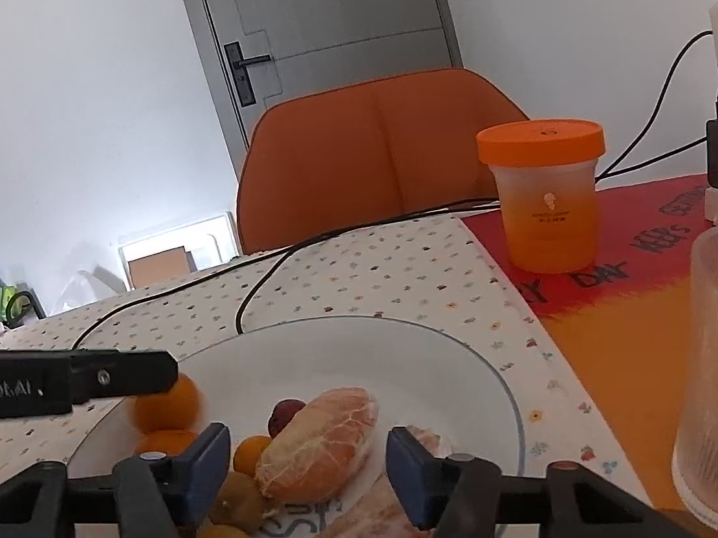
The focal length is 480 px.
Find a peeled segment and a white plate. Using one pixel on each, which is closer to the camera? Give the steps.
Peeled segment: at (326, 442), depth ~ 19.8 cm
White plate: at (430, 381), depth ~ 22.2 cm
Compare the depths: 19.8 < 22.2
Closer: peeled segment
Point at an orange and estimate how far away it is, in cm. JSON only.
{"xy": [171, 410], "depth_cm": 22.4}
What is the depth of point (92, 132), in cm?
159.2
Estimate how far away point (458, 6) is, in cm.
131.5
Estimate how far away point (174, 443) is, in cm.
20.9
